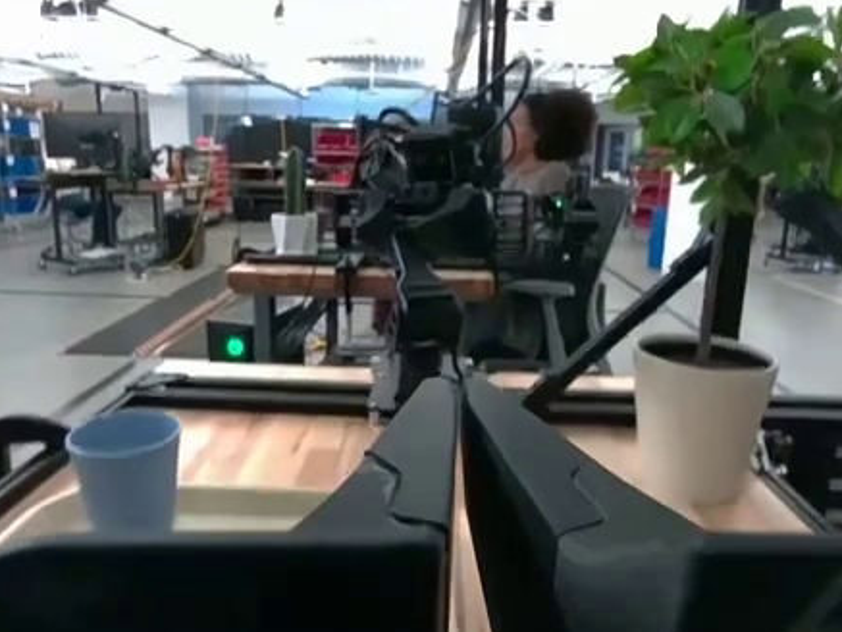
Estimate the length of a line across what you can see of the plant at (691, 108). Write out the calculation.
Physical span: about 18.4 cm
Edges: (627, 55), (789, 191)
Apparent span = sqrt((789 - 627)^2 + (191 - 55)^2) = 212 px
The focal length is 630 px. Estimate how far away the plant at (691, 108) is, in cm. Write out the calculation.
Depth = focal length * physical span / apparent span = 630 * 18.4 / 212 = 54.7 cm
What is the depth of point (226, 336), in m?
2.473
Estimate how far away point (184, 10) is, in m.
5.017
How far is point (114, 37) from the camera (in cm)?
517.6
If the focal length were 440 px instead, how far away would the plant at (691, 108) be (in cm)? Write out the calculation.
Depth = focal length * physical span / apparent span = 440 * 18.4 / 212 = 38.2 cm
